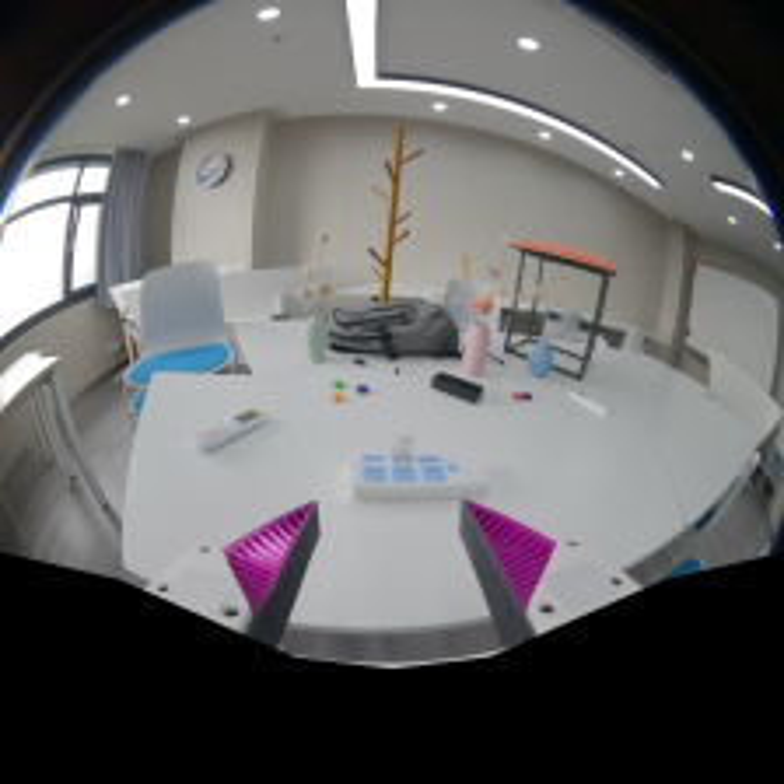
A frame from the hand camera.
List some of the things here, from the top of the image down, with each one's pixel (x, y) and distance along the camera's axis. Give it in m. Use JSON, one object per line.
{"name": "wall clock", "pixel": [215, 169], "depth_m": 1.881}
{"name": "wooden coat rack", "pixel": [393, 239], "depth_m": 1.410}
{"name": "blue and white chair", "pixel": [180, 306], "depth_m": 1.075}
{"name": "gray backpack", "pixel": [393, 330], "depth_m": 0.976}
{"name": "green vase", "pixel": [316, 330], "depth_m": 0.881}
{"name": "pink vase", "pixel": [477, 337], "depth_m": 0.883}
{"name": "blue and white chair", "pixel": [635, 337], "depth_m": 2.673}
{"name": "blue vase", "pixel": [540, 362], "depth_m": 0.957}
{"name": "black eyeglass case", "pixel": [446, 383], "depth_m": 0.781}
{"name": "white remote control", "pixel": [208, 439], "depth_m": 0.473}
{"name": "white power strip", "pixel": [369, 474], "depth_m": 0.442}

